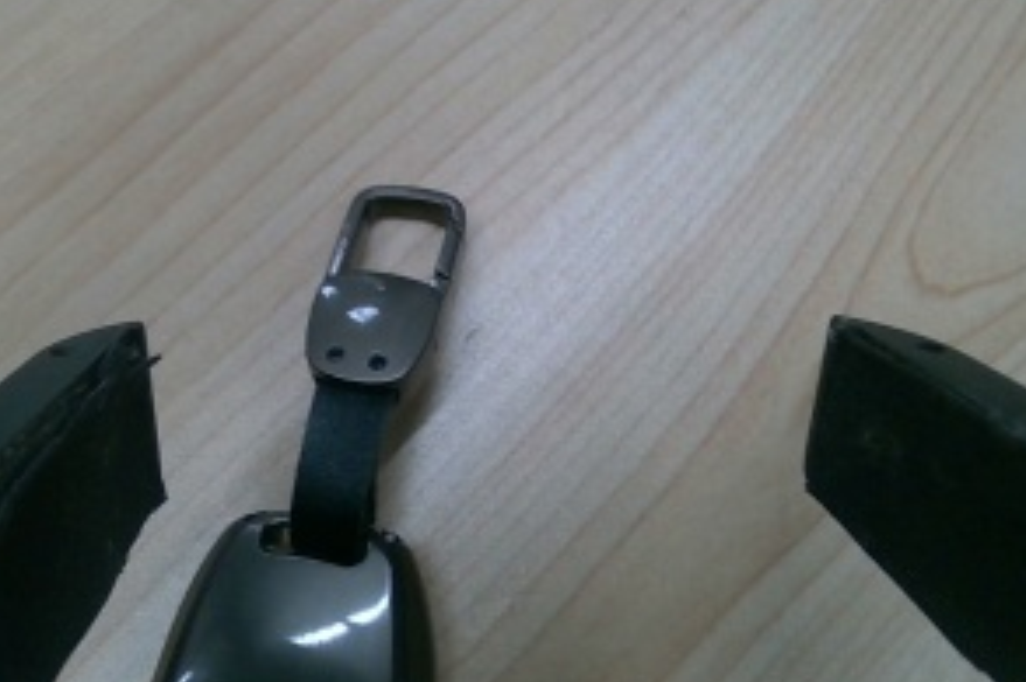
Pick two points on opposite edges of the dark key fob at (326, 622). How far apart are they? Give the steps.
Real span ≈ 3.5 cm
Endpoints: (176, 622), (425, 622)
Apparent span = 425 - 176 = 249 px
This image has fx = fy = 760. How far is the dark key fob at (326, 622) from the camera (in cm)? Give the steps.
Depth = focal length · real span / apparent span = 760 · 3.5 / 249 = 10.7 cm
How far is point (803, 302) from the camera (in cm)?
13.0
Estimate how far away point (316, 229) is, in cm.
14.4
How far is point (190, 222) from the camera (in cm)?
14.7
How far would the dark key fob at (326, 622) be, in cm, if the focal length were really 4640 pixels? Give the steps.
Depth = focal length · real span / apparent span = 4640 · 3.5 / 249 = 65.2 cm
